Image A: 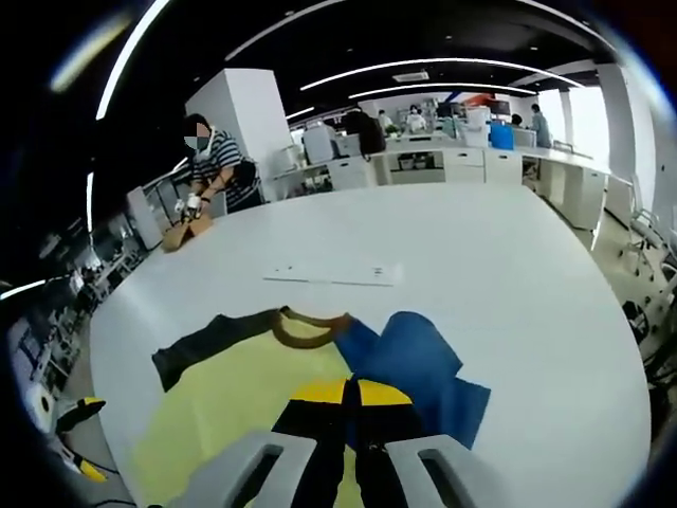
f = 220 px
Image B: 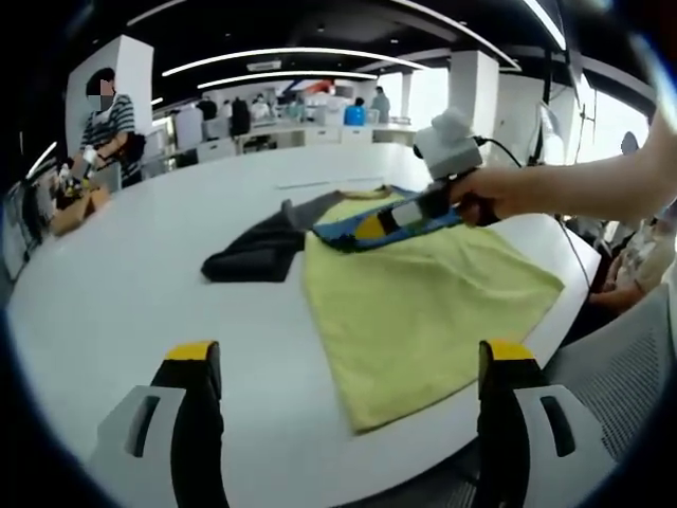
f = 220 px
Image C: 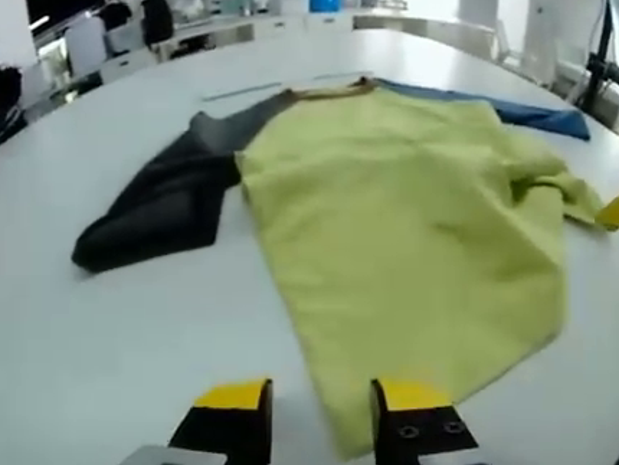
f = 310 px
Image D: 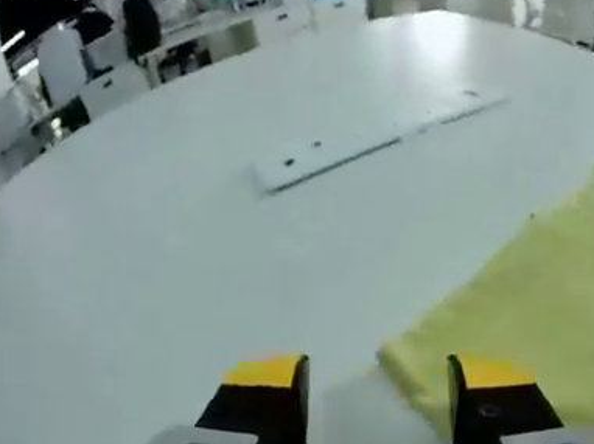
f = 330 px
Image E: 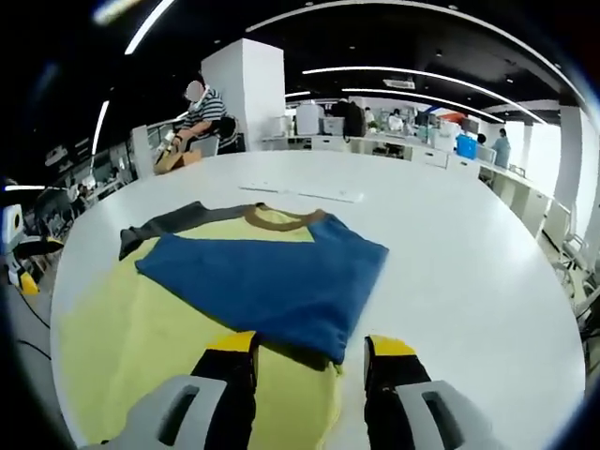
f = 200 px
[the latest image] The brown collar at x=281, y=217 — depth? 0.299 m.
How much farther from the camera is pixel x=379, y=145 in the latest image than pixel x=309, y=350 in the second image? 3.928 m.
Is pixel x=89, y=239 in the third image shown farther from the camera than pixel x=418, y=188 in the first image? No.
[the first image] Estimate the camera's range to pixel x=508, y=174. 1.529 m.
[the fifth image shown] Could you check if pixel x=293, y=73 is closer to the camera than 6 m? Yes.
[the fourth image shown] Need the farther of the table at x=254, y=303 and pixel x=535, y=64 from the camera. Pixel x=535, y=64.
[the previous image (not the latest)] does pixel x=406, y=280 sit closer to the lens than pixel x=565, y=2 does Yes.
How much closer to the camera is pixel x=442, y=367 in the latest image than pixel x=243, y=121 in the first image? 2.006 m.
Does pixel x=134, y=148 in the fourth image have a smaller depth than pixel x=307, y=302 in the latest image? No.
